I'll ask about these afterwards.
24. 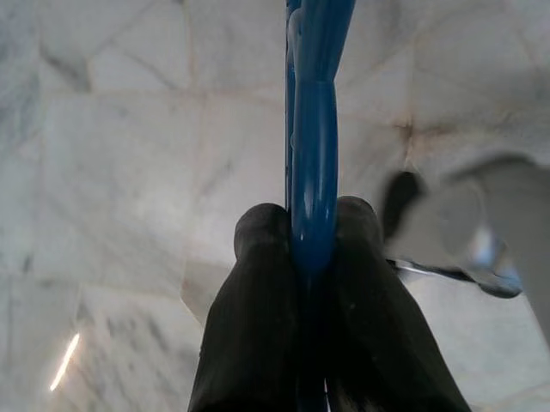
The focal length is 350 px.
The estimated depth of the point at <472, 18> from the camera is 538 millimetres.
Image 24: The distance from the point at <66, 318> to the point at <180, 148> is 476 millimetres.
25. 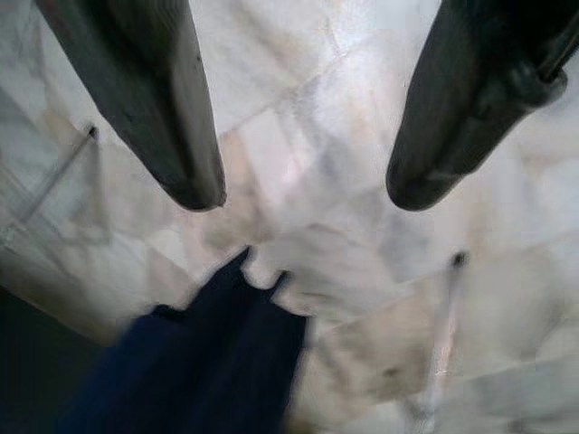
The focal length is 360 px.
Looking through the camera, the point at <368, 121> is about 809 millimetres away.
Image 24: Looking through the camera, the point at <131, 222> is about 685 millimetres away.
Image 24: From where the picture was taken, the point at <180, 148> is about 632 millimetres away.
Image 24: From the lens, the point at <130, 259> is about 691 millimetres away.
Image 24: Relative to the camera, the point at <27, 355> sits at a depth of 798 millimetres.
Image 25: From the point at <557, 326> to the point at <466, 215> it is 352 millimetres.
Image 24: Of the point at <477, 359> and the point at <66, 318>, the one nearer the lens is the point at <477, 359>.
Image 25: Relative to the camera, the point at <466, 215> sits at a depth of 836 millimetres.
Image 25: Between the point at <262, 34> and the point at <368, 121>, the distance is 310 millimetres.
